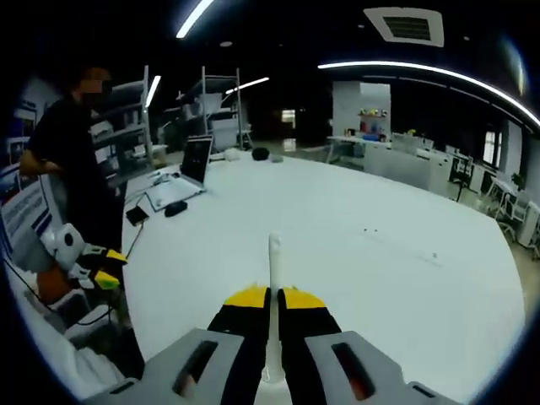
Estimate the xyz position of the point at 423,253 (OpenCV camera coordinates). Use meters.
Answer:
(0.399, 0.132, 0.336)

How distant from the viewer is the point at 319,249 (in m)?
0.411

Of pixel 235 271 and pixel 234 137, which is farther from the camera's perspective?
pixel 234 137

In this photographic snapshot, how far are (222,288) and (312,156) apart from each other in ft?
11.985

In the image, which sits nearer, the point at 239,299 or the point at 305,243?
the point at 239,299

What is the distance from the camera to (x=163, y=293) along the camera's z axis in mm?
287

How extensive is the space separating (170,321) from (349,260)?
394 millimetres

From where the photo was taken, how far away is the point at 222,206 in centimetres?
64.1

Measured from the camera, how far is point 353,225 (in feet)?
1.599

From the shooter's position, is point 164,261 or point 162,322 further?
point 164,261

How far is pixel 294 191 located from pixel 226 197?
28.3 cm

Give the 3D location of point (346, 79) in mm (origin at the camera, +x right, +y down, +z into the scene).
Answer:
(2269, -3899, 4263)

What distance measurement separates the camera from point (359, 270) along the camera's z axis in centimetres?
33.5

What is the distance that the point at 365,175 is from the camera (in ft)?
3.043

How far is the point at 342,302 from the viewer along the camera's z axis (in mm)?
270

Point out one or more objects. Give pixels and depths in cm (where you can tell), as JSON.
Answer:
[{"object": "table", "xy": [380, 253], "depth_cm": 37.0}, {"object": "white spoon", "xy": [274, 257]}]

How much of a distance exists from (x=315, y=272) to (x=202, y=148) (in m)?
0.728

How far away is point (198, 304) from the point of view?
0.905 feet
